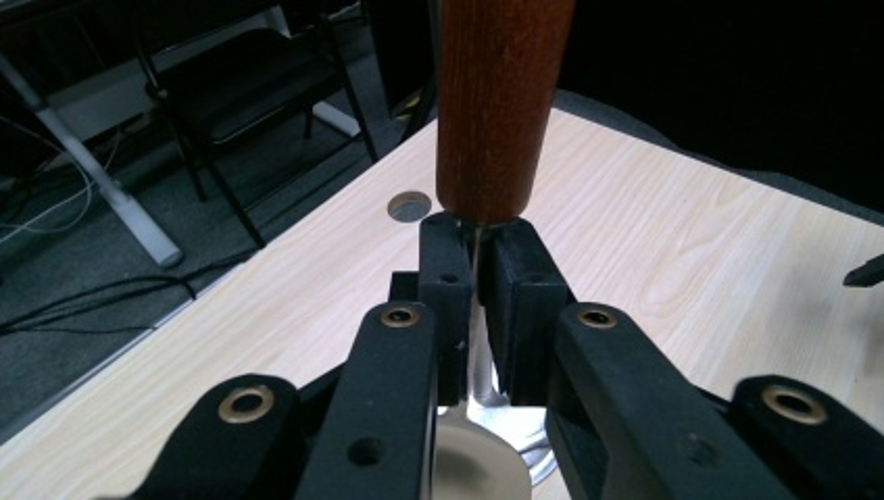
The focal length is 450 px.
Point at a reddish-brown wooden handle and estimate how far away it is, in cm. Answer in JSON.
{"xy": [501, 36], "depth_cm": 7.2}
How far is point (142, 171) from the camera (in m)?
1.682
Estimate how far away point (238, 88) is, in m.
1.123
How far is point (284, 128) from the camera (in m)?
1.770
